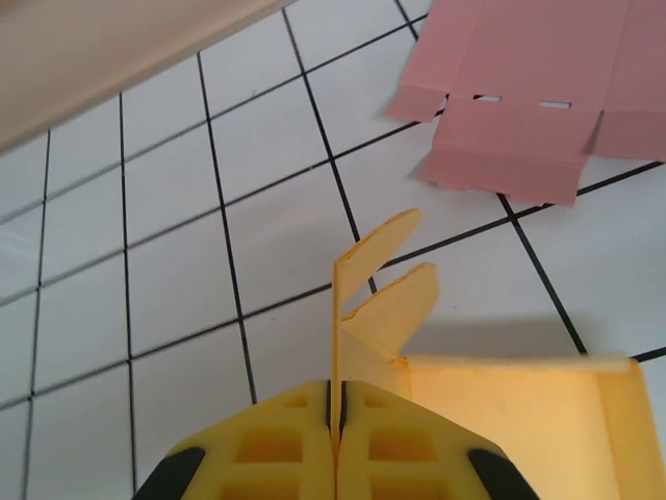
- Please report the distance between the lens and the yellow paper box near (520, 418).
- It's roughly 22.1 centimetres from the lens.
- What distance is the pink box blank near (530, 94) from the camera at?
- Somewhere near 28.8 centimetres.
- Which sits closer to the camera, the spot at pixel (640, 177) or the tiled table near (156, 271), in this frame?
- The nearer one is the spot at pixel (640, 177).
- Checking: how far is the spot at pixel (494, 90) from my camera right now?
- 29.9 centimetres, roughly.
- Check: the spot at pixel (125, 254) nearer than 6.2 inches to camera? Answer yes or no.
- No
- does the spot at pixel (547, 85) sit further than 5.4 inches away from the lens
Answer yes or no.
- Yes
